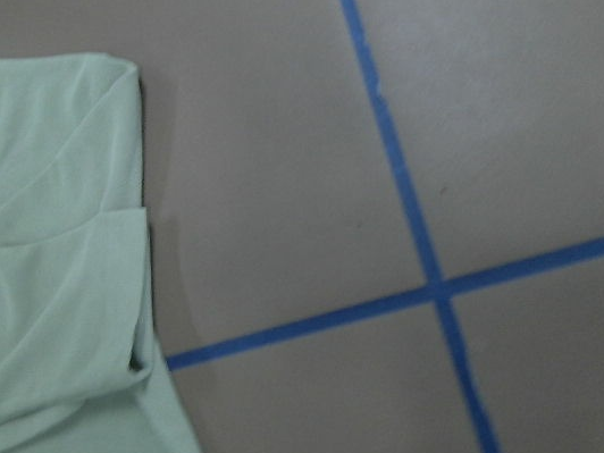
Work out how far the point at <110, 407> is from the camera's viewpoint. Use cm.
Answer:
34.8
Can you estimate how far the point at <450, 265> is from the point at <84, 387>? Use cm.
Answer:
24.0
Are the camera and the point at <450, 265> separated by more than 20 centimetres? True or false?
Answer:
true
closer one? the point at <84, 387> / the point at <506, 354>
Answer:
point at <506, 354>
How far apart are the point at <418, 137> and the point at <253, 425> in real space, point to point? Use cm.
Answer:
20.2
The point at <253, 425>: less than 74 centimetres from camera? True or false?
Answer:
true
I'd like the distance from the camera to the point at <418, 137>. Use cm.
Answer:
32.5
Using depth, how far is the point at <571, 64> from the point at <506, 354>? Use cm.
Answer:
17.3
